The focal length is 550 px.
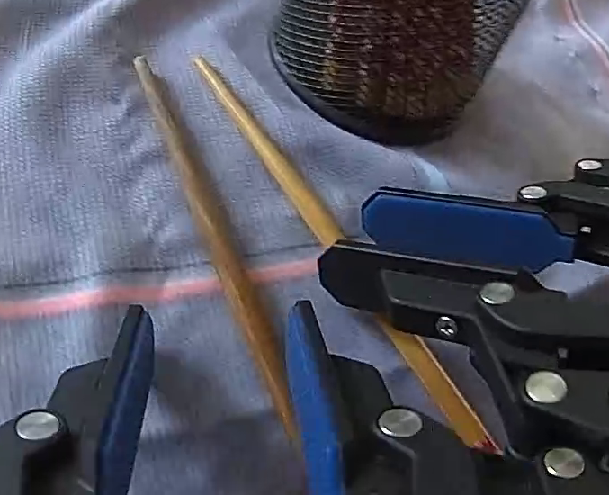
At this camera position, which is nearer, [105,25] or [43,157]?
[43,157]

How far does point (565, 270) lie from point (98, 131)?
0.519 ft

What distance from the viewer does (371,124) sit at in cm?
18.0

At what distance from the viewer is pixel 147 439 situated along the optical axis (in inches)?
4.64

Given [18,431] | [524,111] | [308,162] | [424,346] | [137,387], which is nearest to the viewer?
[18,431]

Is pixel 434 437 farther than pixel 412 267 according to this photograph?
No

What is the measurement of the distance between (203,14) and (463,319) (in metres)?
0.14

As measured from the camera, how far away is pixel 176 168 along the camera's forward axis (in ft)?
0.51

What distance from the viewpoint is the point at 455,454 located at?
0.08 meters

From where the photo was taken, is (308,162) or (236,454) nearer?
(236,454)

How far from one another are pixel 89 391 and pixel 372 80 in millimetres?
125

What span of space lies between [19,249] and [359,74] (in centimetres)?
11.3

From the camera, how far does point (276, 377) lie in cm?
13.4

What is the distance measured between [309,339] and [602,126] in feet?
0.64

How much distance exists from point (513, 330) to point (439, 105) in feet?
0.33

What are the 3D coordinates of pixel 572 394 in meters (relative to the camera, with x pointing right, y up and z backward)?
(0.046, -0.026, -0.084)

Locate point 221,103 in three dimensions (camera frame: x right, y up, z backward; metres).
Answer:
(-0.026, 0.046, -0.170)

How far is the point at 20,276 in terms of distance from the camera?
4.93 inches

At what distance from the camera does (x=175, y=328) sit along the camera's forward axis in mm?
133

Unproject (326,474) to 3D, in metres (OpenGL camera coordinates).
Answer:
(0.004, -0.034, -0.079)

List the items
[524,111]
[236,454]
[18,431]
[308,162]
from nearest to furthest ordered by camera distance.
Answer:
1. [18,431]
2. [236,454]
3. [308,162]
4. [524,111]

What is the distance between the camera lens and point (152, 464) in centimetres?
11.5

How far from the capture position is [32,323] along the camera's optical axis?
0.398 ft
